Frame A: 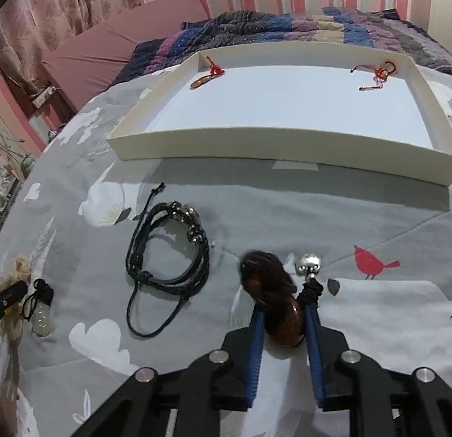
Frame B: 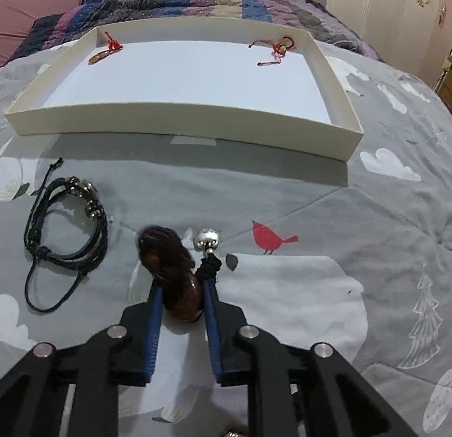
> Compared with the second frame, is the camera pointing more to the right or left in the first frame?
Left.
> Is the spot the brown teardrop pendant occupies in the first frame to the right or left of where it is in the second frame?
Right.
